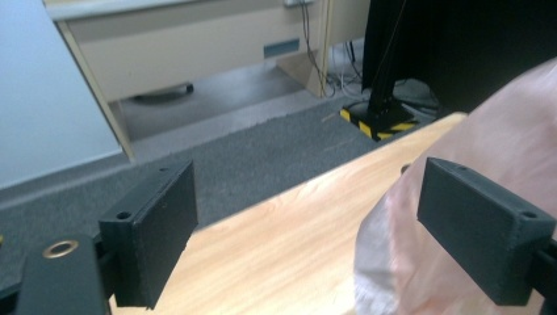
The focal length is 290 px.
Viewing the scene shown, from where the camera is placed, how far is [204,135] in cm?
155.3

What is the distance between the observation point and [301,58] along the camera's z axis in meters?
1.838

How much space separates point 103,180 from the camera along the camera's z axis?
131.7cm

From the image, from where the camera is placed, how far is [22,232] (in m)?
1.114

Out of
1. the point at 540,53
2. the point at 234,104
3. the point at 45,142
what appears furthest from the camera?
the point at 234,104

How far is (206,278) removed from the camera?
0.373 m

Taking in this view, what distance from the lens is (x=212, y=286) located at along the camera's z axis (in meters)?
0.365

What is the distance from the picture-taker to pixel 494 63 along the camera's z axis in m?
1.168

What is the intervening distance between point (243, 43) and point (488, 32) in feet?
3.432

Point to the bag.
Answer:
(514, 139)

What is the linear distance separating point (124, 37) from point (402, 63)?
1.323 meters

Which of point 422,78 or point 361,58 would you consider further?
point 361,58

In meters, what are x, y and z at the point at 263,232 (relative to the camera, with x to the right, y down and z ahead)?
(-0.023, 0.113, 0.422)

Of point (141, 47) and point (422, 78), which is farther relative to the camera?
point (422, 78)

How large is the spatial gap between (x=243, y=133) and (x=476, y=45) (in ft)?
3.767

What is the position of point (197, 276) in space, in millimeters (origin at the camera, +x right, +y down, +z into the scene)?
(-107, 158, 375)

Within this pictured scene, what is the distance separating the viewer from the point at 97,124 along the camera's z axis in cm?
123.9

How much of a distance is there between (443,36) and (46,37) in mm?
1628
